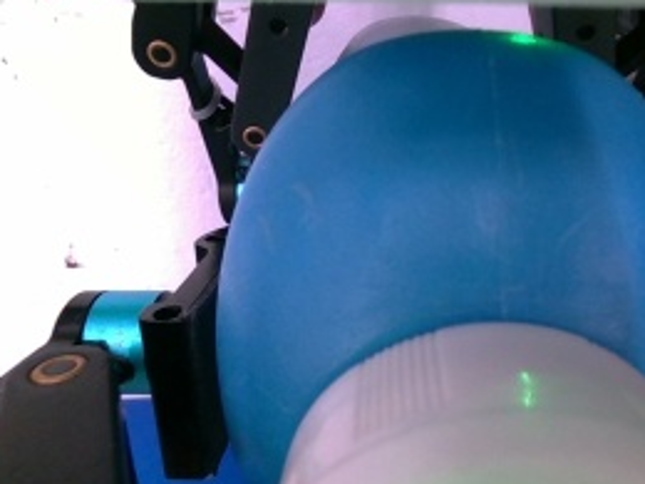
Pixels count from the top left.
What's farther from the viewpoint: pixel <174, 152> or pixel <363, 103>? Answer in a sentence.

Comparing how far pixel <174, 152> and pixel <363, 103> are from the camera, the farther is pixel <174, 152>.

Depth of pixel <435, 234> from the viewer? No need to be exact. Answer in a sentence.

The camera is separated from pixel <435, 234> by 7 centimetres.

what depth is pixel <378, 261> at
No need to be exact. Answer in a sentence.

Along the camera's viewing axis, pixel <378, 261> is 7 centimetres out.

Need depth of pixel <251, 415> from the camera. No need to be exact. Answer in a sentence.

From where the picture was taken, pixel <251, 415> is about 9 centimetres away.

How far is pixel <145, 137> from me, looking through this camera? No need to be exact. Answer in a sentence.

The photo places pixel <145, 137> at a depth of 26 centimetres.

Depth reading at pixel <11, 249>? No need to be exact. Answer in a sentence.

From the viewpoint of this photo, pixel <11, 249> is 29 centimetres away.

